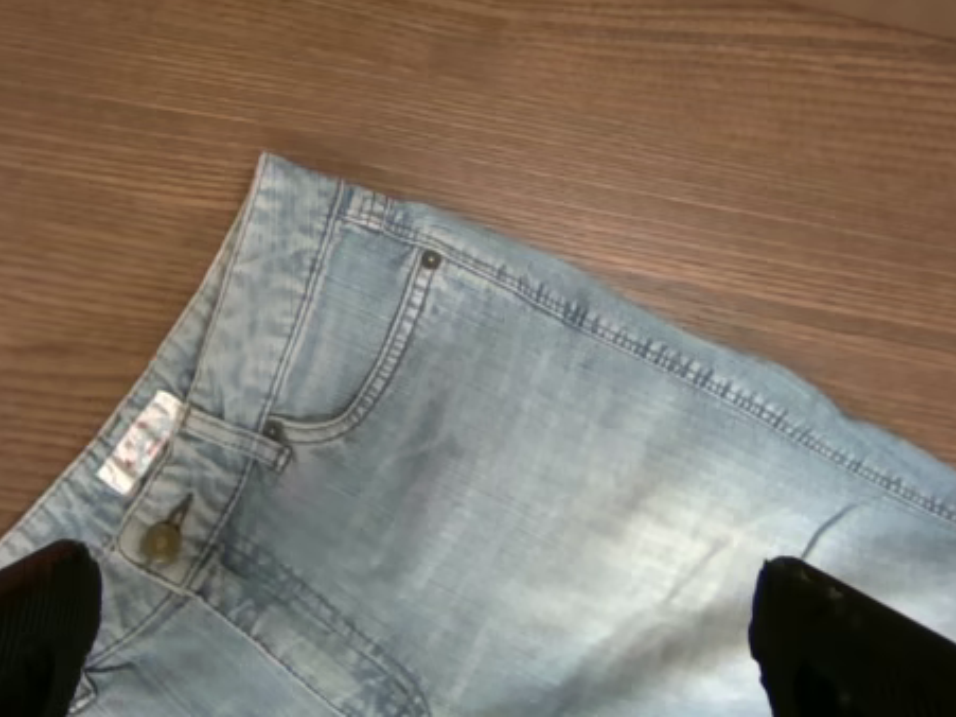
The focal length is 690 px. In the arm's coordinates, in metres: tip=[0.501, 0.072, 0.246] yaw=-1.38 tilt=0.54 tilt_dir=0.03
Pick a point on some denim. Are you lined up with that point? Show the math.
Denim: pixel (501, 476)
Going straight down, the gripper lands at: (380, 443)
Offset right in the picture ≈ 0.061 m
Offset up in the picture ≈ -0.016 m
Picture right, in the arm's axes = (cos(yaw), sin(yaw)) = (cos(-1.38), sin(-1.38)) = (0.190, -0.982)
Picture up, in the arm's axes = (-sin(yaw), cos(yaw)) = (0.982, 0.190)
Move = offset right × picture right + offset up × picture up = 0.061 × (0.190, -0.982) + (-0.016) × (0.982, 0.190) = (-0.004, -0.063) m
Target = tip + move = (0.501, 0.072) + (-0.004, -0.063) = (0.497, 0.009) m
Length of the move = √((-0.004)² + (-0.063)²) = 0.063 m
Lined up (within 0.02 m)? 0.063 ≥ 0.02, so no
